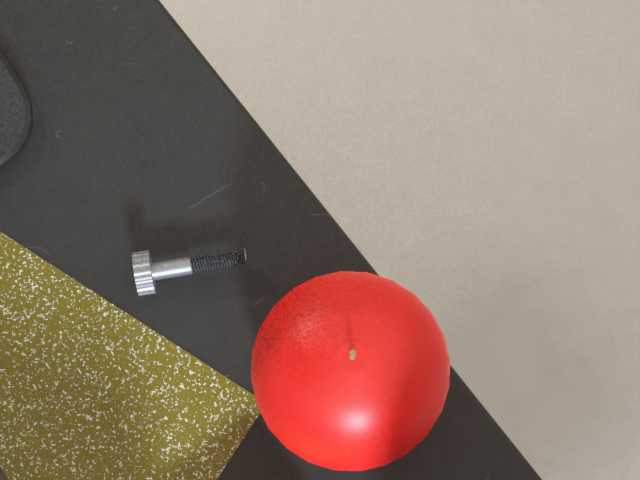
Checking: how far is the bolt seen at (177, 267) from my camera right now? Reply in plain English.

The bolt seen at (177, 267) is at a depth of 68.9 centimetres.

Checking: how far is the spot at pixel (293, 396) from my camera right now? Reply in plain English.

The spot at pixel (293, 396) is at a depth of 62.2 centimetres.

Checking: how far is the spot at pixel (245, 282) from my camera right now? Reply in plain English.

The spot at pixel (245, 282) is at a depth of 70.1 centimetres.

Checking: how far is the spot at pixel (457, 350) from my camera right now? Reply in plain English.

The spot at pixel (457, 350) is at a depth of 155.4 centimetres.

